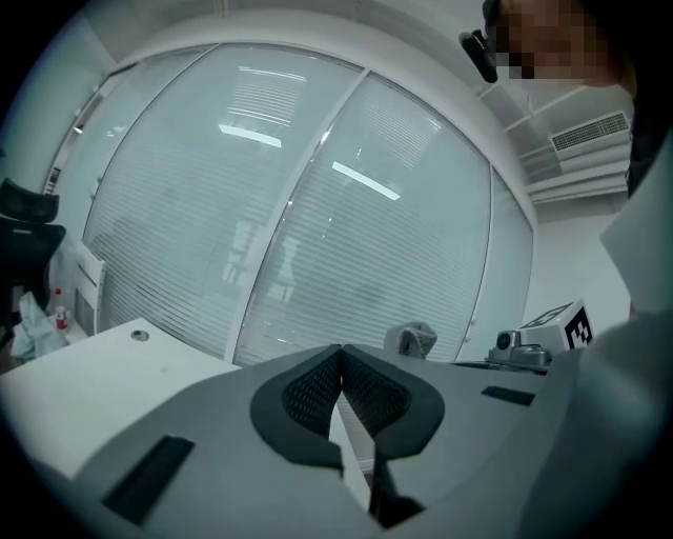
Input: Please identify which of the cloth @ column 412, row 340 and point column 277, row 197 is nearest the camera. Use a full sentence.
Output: Depth-wise, of the cloth @ column 412, row 340 and point column 277, row 197, the nearer is the cloth @ column 412, row 340.
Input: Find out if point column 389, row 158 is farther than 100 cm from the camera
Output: no
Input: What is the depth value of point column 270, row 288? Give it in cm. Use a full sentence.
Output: In this image, the depth of point column 270, row 288 is roughly 49.8 cm.
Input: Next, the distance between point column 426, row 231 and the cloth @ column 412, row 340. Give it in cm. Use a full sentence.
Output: Measured in 3D, the distance from point column 426, row 231 to the cloth @ column 412, row 340 is 68.6 cm.
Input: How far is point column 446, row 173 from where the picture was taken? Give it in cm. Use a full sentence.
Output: Seen from the camera, point column 446, row 173 lies at a depth of 67.6 cm.
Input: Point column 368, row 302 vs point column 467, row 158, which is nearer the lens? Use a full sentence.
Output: Of point column 368, row 302 and point column 467, row 158, the camera is closer to point column 368, row 302.
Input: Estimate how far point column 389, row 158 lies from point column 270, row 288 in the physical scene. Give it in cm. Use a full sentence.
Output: In the real scene, point column 270, row 288 and point column 389, row 158 are separated by 71.1 cm, point to point.
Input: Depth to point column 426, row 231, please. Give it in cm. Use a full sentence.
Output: The camera is separated from point column 426, row 231 by 63.7 cm.
